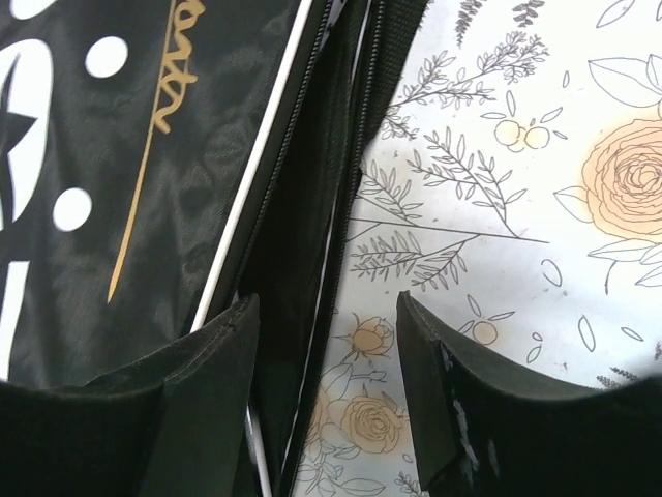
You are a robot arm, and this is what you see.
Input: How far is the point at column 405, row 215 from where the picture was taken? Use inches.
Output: Its depth is about 6.6 in.
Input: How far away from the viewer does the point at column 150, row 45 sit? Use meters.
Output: Roughly 0.149 m.
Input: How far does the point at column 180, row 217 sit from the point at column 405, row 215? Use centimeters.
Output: About 8.7 cm.
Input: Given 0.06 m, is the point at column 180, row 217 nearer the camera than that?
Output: no
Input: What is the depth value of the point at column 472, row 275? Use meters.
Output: About 0.159 m from the camera.
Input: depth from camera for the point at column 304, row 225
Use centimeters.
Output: Looks like 16.9 cm.
